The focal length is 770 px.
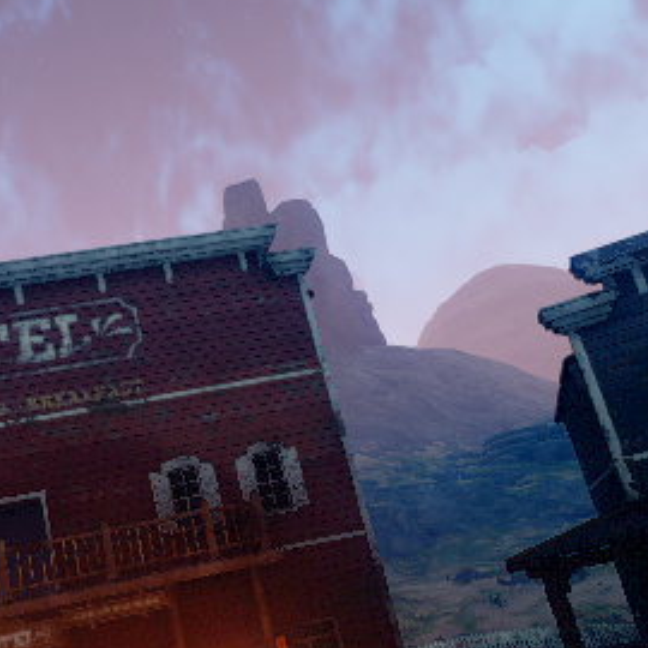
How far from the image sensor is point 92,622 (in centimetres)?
1245

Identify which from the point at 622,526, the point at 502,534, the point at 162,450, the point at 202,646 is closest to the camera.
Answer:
the point at 622,526

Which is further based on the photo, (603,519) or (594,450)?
(594,450)

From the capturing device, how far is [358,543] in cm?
1757

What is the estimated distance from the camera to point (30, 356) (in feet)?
56.5

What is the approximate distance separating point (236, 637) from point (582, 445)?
10.1 meters

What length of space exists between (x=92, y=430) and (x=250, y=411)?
3.76 metres

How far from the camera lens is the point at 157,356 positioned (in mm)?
18043

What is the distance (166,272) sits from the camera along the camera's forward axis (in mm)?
18874

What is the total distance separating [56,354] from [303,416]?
239 inches

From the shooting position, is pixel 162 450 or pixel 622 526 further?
pixel 162 450

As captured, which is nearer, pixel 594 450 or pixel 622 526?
pixel 622 526

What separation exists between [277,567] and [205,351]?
537 cm

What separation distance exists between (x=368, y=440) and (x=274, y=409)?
58997mm

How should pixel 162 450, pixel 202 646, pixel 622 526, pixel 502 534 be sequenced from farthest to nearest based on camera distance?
pixel 502 534 → pixel 162 450 → pixel 202 646 → pixel 622 526

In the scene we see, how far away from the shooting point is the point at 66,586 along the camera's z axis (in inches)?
608

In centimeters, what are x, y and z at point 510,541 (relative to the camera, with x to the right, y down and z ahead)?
(1099, 1362, 4870)

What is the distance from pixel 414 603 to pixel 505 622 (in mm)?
5988

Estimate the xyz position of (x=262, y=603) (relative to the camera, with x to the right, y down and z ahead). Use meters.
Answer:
(-1.18, 5.26, 13.86)

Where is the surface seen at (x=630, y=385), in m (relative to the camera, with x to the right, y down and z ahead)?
(5.45, 1.26, 15.36)

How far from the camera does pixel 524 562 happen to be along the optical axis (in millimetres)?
12785

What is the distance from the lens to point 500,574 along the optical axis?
4217cm

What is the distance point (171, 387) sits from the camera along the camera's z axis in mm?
17828
